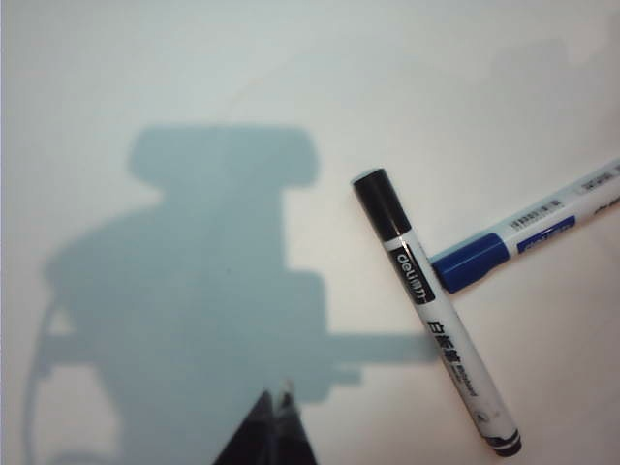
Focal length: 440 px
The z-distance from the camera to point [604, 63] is 207mm.
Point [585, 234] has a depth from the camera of 210mm.
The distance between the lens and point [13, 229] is 212mm.
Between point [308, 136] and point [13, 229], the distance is 149mm.
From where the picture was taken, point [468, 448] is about 214mm away.
